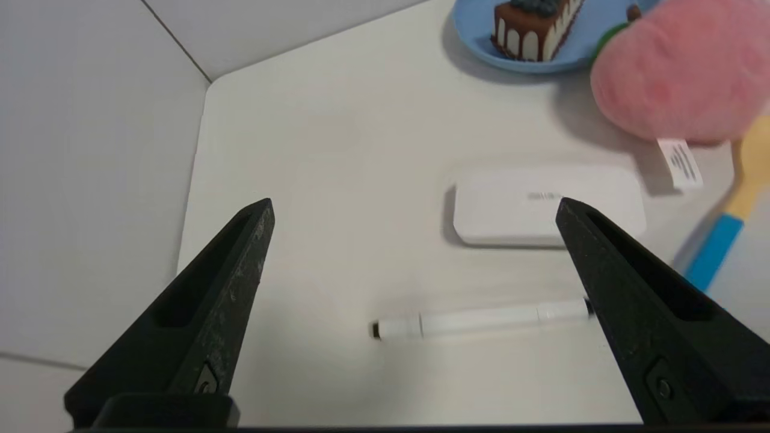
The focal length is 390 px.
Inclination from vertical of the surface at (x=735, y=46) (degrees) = 58°
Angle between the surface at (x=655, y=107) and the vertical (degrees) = 29°
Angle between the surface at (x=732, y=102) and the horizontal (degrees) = 62°
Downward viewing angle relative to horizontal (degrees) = 55°
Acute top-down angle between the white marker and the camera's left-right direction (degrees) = 1°
